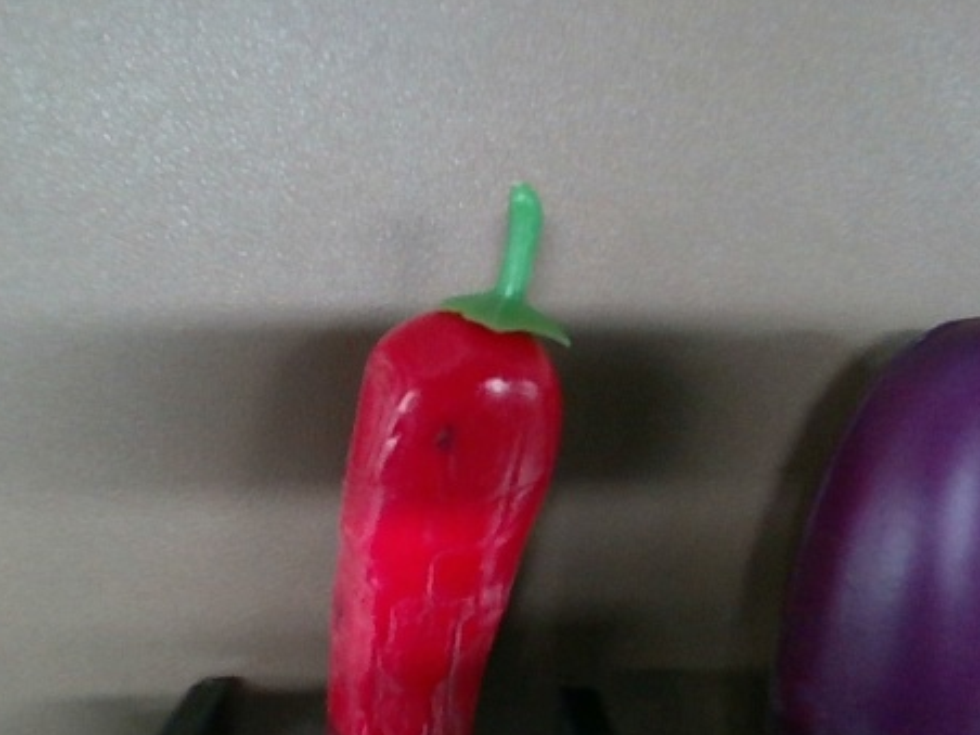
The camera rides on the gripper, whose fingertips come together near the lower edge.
(1) Determine how far the end effector tips are from the red chili pepper. (in inches) Round it. Use a full sentence.
Solution: The distance from the fingertips to the red chili pepper is 2 in.
